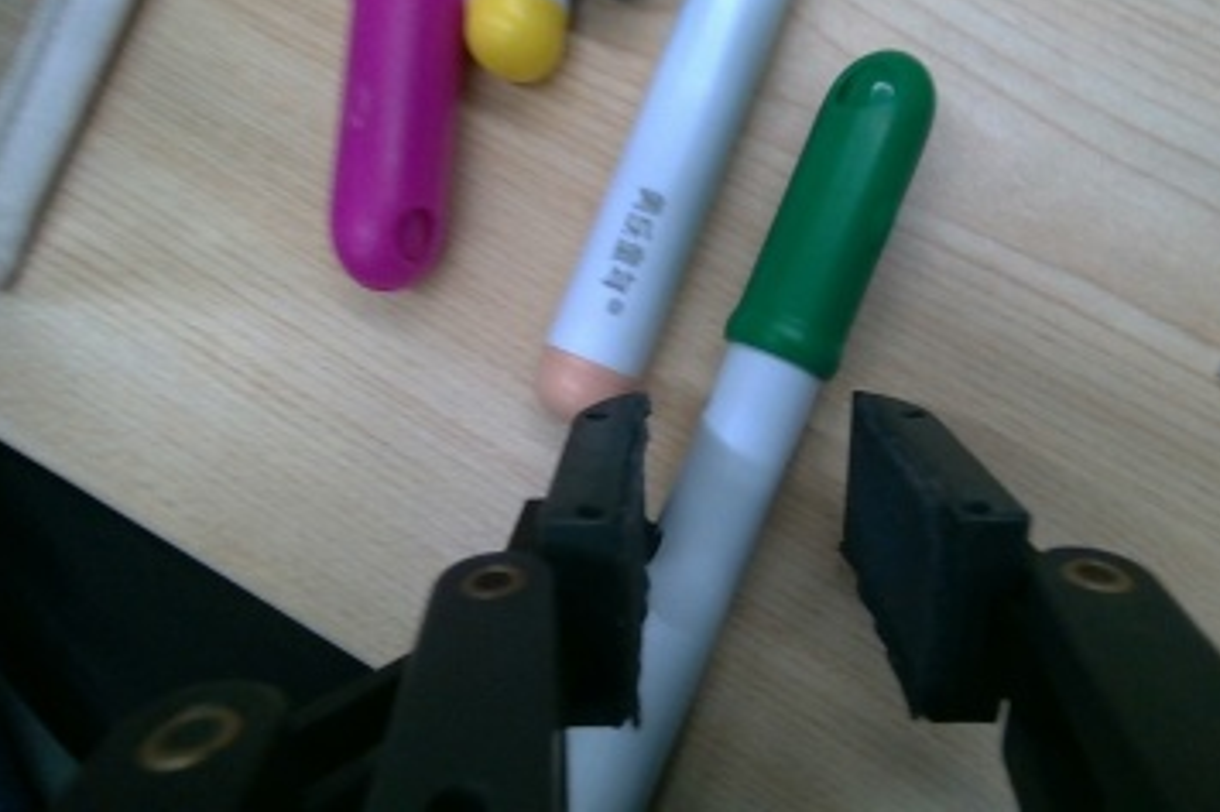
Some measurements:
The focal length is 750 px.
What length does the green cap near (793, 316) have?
I'd put the green cap near (793, 316) at 1.8 inches.
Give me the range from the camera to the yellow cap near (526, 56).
Depth: 4.4 inches.
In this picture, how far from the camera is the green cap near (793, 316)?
I'd say 4.2 inches.
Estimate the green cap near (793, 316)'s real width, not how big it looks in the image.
That'd be about 0.6 inches.
